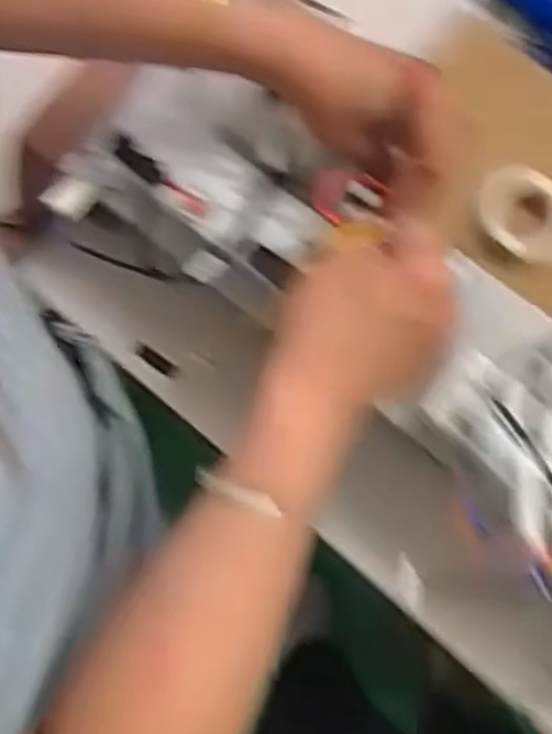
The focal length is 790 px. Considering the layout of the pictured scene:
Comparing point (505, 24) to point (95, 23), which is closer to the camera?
point (95, 23)

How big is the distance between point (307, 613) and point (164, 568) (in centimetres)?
102.8

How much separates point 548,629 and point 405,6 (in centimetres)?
48.7

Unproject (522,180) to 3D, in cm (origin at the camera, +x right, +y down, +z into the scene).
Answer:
(17.4, -13.2, 53.7)

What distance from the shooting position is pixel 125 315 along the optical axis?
0.55 meters

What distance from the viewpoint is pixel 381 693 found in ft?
4.15

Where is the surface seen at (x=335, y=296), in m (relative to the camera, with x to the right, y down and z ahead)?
(0.030, -0.037, 0.387)

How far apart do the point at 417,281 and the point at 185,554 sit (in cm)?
16.0

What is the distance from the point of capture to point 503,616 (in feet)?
1.69

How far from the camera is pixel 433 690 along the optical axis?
4.085ft

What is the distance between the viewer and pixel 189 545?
373 mm

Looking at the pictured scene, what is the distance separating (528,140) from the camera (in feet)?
1.76

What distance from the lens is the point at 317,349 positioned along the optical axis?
37.1 centimetres

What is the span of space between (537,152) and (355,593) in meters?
0.94

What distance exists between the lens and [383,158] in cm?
41.0

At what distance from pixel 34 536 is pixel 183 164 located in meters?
0.26

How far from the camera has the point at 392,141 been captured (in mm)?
401

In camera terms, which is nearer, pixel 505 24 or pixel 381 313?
pixel 381 313

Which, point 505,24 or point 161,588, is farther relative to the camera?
point 505,24

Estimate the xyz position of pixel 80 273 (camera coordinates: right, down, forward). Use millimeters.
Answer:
(-133, -67, 546)
